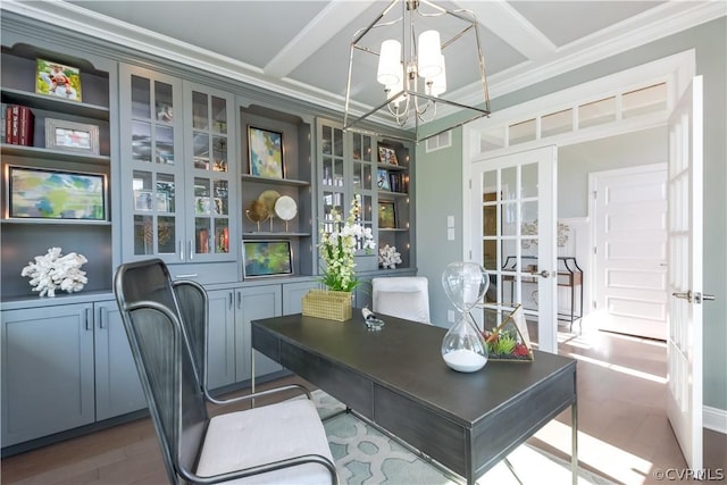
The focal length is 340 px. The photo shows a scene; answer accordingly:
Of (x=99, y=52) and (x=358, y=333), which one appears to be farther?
(x=99, y=52)

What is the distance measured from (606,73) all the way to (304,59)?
2.35 metres

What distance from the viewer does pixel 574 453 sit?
1354 millimetres

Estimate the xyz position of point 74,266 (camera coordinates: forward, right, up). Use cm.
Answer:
(223, -189, -16)

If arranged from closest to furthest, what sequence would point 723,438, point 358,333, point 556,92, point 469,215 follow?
point 358,333, point 723,438, point 556,92, point 469,215

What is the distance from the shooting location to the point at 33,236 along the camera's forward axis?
235cm

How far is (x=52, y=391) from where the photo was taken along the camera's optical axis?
6.81 feet

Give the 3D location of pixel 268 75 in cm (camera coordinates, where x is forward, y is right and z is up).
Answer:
(296, -82, 144)

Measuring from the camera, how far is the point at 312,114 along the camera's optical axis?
340 centimetres

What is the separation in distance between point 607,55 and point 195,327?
337 centimetres

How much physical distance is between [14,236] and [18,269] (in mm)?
222

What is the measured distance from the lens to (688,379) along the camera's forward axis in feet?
5.96

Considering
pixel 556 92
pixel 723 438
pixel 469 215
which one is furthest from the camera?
pixel 469 215

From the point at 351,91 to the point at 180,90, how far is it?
147cm

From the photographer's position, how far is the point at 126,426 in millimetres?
2352

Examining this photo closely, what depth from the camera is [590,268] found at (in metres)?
4.77

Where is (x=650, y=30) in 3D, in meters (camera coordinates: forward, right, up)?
(2.38, 1.99, 1.47)

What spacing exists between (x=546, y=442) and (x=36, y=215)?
3529 mm

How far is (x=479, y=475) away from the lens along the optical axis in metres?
0.87

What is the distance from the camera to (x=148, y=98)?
2.53 meters

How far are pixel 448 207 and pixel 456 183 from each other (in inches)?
11.0

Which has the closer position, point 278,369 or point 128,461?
point 128,461

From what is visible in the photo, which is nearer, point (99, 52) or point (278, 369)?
point (99, 52)
